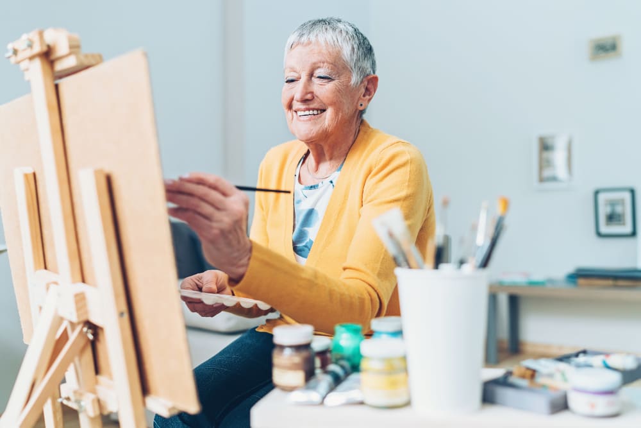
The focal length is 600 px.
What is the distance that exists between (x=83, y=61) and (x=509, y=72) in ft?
12.0

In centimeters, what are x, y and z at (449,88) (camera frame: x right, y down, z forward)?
(91, -88, 427)

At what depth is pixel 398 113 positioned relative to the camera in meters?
4.52

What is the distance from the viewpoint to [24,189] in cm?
100

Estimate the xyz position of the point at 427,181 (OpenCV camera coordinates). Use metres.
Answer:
(0.22, -0.07, 1.24)

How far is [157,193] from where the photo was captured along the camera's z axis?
676mm

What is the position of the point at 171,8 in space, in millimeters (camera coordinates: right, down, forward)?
(-848, -1171, 3443)

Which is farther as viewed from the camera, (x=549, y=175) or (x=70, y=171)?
(x=549, y=175)

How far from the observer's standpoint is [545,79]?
12.9 ft

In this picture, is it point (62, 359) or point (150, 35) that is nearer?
point (62, 359)

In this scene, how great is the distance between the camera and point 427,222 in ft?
4.33

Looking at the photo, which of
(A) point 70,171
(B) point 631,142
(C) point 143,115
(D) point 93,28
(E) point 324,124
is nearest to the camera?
(C) point 143,115

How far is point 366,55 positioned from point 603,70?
9.80ft

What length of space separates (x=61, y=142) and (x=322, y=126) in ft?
1.89

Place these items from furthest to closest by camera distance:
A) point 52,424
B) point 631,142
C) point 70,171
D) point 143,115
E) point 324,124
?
point 631,142
point 324,124
point 52,424
point 70,171
point 143,115

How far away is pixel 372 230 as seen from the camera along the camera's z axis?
108cm

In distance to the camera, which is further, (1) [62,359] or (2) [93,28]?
(2) [93,28]

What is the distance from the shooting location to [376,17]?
15.2ft

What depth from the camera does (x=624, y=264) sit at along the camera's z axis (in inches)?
145

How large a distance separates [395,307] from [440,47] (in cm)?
344

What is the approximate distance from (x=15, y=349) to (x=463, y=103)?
312 centimetres

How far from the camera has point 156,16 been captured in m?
3.36

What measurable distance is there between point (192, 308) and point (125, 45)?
8.04ft
